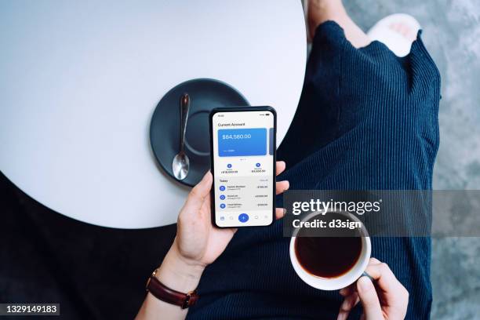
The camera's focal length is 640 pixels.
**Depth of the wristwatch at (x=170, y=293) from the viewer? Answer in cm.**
86.0 centimeters

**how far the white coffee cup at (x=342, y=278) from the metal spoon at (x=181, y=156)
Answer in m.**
0.260 meters

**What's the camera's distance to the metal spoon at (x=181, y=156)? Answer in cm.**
85.0 centimeters

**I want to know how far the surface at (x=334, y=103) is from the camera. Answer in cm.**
99.5 centimeters

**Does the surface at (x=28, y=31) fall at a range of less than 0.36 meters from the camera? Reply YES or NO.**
NO

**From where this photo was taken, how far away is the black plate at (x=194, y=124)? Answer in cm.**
86.1 centimeters

